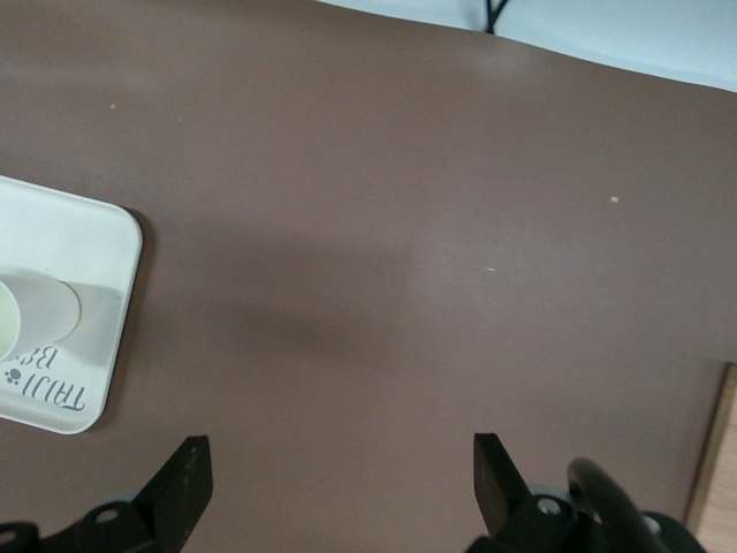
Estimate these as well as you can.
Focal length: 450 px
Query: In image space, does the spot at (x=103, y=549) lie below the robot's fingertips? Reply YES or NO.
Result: YES
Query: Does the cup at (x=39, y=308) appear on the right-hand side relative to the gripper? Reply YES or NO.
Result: NO
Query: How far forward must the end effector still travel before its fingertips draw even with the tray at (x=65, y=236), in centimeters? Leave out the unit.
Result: 26.6
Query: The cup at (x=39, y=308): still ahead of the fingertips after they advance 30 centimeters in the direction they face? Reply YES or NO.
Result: NO
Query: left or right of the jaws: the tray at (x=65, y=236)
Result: left
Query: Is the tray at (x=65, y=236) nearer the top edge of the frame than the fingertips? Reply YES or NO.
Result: YES
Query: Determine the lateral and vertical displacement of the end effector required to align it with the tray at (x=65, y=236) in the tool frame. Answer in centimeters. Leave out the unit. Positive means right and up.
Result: -27.6, 6.9
